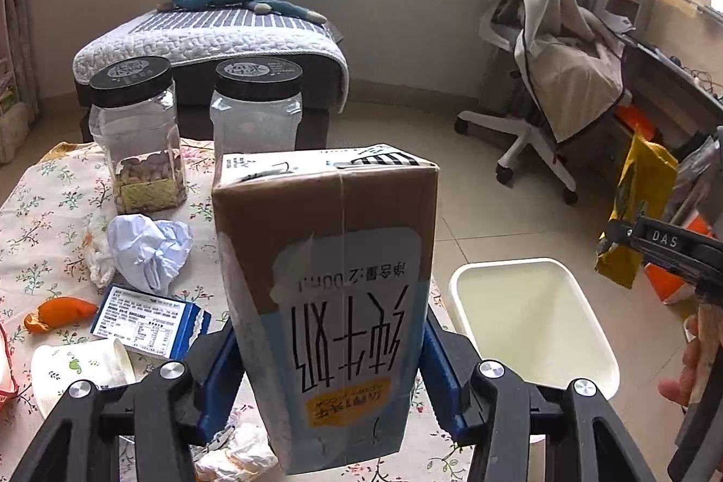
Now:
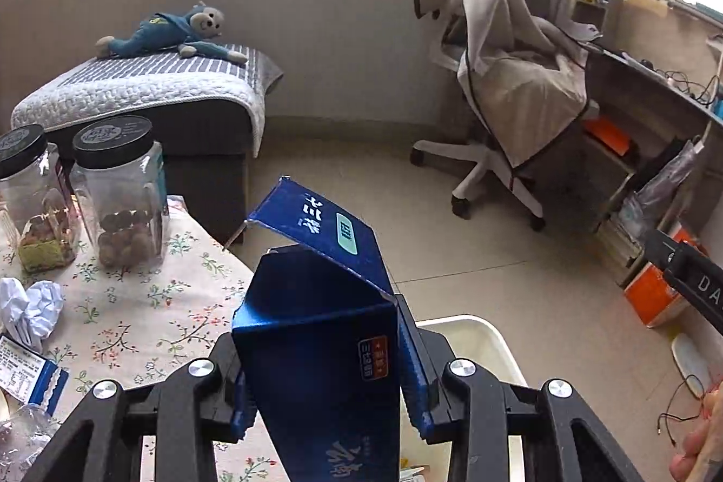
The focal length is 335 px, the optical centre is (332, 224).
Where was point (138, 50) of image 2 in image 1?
[205, 5]
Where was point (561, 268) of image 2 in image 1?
[591, 240]
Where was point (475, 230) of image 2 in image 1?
[516, 197]
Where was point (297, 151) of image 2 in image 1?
[350, 113]
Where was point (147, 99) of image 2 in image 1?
[241, 48]
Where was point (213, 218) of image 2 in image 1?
hidden
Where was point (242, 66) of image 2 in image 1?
[321, 26]
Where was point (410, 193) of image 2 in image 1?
[459, 159]
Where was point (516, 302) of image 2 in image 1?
hidden
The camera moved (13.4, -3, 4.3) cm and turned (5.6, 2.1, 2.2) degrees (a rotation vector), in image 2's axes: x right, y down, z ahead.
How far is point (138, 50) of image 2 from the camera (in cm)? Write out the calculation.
Same point in image 1: (205, 5)
Lens distortion: too large to triangulate
Estimated depth ≈ 67.3 cm
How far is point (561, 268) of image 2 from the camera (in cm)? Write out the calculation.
Same point in image 1: (591, 240)
Lens distortion: too large to triangulate
Estimated depth ≈ 88.3 cm
